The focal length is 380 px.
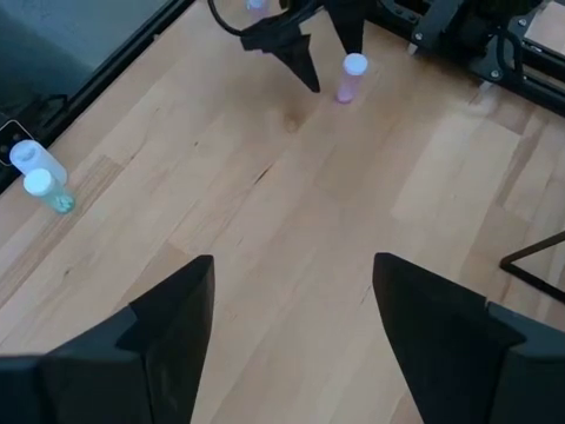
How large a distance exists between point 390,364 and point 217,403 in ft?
0.56

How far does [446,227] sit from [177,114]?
34.8cm

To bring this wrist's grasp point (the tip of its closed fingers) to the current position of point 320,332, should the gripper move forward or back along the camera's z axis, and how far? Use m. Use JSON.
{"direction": "forward", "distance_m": 0.276}

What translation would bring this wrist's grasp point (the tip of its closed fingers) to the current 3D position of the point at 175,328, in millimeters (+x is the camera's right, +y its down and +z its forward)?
(-25, 3, -41)

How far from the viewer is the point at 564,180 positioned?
0.47 meters

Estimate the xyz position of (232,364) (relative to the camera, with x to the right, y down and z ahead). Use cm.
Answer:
(-4.9, 14.8, 36.8)

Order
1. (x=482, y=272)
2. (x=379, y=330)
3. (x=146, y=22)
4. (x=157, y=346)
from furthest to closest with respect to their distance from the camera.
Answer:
1. (x=146, y=22)
2. (x=482, y=272)
3. (x=379, y=330)
4. (x=157, y=346)

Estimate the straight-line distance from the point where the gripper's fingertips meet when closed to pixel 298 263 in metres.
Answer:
0.30

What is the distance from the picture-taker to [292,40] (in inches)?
15.53

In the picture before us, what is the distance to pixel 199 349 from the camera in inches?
3.39

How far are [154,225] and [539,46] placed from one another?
558 mm

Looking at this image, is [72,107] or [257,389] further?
[72,107]

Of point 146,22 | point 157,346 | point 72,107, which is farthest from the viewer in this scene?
point 146,22

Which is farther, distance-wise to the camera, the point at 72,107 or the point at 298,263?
the point at 72,107

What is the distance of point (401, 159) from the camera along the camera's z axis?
468 mm

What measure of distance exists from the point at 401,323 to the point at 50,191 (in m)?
0.38

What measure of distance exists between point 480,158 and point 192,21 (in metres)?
0.43

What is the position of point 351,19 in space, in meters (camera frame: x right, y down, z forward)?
(0.081, -0.227, 0.450)

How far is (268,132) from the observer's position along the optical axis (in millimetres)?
468

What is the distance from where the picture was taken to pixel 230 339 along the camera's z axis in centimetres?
37.6

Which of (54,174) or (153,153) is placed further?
(153,153)

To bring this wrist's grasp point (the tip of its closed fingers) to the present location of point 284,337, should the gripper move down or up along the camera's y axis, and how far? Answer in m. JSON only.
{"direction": "down", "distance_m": 0.107}

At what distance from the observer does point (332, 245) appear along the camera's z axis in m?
0.42

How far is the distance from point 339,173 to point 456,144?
0.16 meters

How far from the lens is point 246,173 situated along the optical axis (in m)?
0.45

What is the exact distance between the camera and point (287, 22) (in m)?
0.38

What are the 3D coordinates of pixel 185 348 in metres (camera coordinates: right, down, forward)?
(-0.020, 0.027, 0.075)
